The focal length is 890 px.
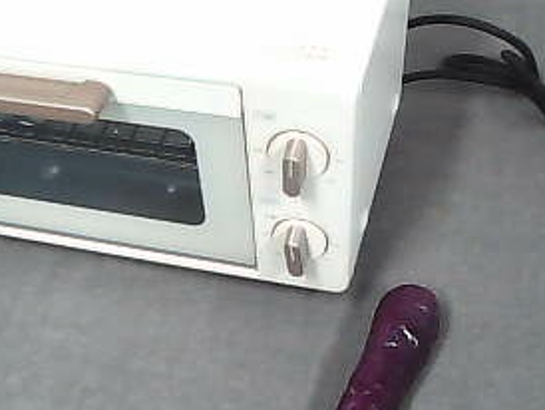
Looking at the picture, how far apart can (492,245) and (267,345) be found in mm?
187

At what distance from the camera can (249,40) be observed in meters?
0.520

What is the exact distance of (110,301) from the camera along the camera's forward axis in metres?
0.655

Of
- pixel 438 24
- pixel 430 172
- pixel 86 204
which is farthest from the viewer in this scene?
pixel 438 24

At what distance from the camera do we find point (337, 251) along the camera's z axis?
0.590 metres

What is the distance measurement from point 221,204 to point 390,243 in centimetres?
16.2

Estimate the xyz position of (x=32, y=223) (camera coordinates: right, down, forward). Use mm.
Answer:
(-177, 13, 653)

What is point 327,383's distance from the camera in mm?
601

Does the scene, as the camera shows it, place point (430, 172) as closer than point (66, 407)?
No

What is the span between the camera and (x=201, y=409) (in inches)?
23.23

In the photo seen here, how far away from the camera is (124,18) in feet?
1.769

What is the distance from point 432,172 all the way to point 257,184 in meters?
0.222

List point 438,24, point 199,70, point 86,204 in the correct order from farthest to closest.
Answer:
point 438,24 → point 86,204 → point 199,70

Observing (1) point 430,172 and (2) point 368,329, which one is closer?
(2) point 368,329

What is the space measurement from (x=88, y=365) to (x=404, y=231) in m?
0.258

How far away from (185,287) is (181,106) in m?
0.181

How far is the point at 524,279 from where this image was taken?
2.157 ft

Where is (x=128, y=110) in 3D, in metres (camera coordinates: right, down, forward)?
(-0.086, -0.056, 0.538)

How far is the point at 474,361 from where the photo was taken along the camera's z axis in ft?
2.005

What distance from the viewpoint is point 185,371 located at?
0.612 m

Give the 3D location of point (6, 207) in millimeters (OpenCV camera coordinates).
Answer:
(-194, 2, 647)

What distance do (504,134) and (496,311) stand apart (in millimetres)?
182
